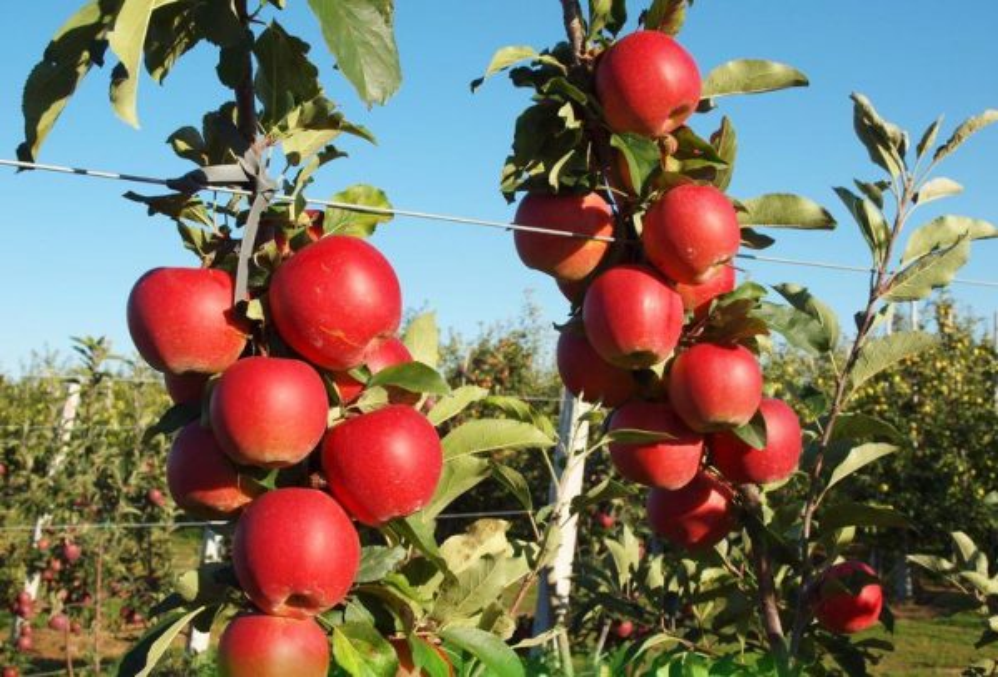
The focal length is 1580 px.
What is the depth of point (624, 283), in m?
1.119
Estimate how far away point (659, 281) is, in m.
1.135
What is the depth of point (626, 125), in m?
1.129
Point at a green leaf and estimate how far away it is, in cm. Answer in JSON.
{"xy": [493, 438], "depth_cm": 108.0}
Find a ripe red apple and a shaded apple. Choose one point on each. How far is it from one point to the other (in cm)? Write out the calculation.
Ripe red apple: at (335, 301), depth ≈ 93.0 cm
Shaded apple: at (295, 553), depth ≈ 91.1 cm
Difference in the image plane ≈ 14.7 cm
Depth difference = 93.0 - 91.1 = 1.9 cm
Total distance = sqrt(difference in the image plane^2 + depth difference^2) = sqrt(14.7^2 + 1.9^2) = 14.8 cm
